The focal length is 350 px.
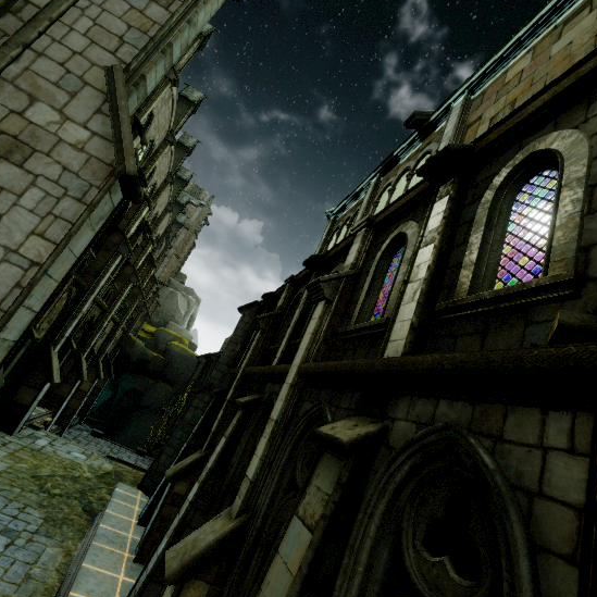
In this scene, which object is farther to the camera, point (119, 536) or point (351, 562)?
point (119, 536)

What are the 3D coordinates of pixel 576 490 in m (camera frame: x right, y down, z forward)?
(1.53, 1.05, 2.00)

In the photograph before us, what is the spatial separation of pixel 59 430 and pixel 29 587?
20986 millimetres

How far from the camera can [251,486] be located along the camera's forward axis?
574cm

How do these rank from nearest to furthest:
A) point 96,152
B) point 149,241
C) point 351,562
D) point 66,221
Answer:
1. point 351,562
2. point 66,221
3. point 96,152
4. point 149,241

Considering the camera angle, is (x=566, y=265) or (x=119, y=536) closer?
(x=566, y=265)

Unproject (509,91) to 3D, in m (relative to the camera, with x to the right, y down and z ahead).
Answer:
(4.71, -4.64, 7.77)

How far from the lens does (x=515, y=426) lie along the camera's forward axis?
249 centimetres

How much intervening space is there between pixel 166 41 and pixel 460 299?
781 centimetres

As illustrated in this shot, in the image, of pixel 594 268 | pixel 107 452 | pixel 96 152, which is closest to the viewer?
pixel 594 268

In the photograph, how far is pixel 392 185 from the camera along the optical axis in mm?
11857

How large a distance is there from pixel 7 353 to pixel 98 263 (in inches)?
480

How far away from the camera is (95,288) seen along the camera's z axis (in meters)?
16.5

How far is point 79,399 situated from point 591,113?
3037cm

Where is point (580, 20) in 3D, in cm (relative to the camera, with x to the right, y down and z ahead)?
(540, -536, 666)

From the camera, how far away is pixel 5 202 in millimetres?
5479

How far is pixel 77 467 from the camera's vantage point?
46.9 feet

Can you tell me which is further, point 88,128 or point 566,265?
point 88,128

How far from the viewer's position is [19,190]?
5577 mm

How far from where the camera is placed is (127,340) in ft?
106

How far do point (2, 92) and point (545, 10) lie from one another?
11023 mm

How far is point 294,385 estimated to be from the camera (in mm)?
6289

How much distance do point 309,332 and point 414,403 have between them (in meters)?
3.44
